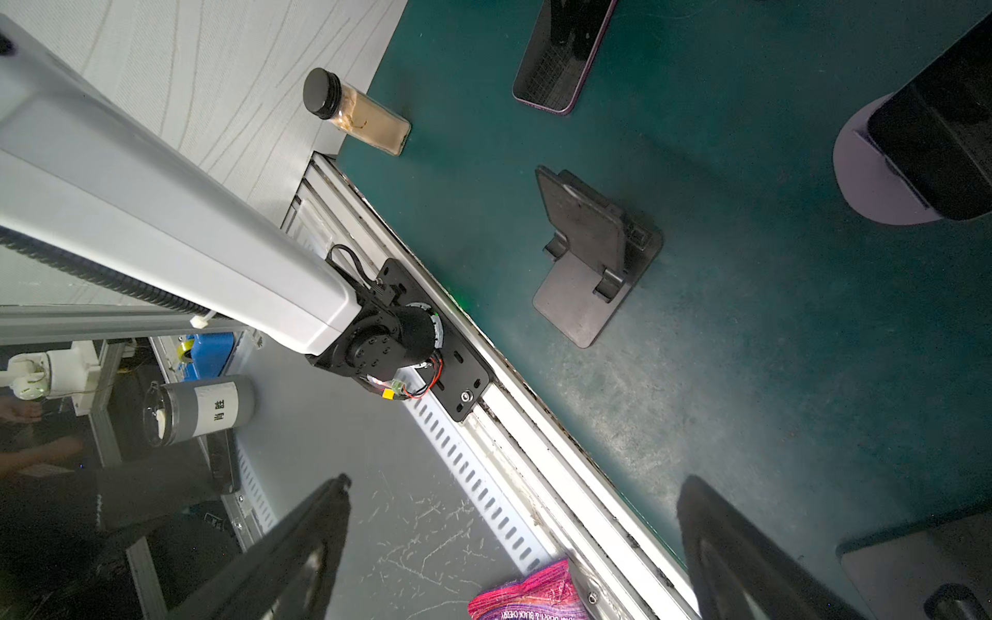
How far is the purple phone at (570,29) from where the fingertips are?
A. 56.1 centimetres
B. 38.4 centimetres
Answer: B.
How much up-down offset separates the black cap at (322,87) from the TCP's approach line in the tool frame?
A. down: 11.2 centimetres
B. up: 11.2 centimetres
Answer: B.
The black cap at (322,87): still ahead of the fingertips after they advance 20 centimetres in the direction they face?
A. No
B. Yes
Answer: B.
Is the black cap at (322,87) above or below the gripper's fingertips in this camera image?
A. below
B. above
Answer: B.
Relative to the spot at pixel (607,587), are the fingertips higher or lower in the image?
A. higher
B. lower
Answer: A.
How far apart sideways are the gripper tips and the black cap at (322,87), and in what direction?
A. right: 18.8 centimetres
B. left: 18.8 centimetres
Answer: B.
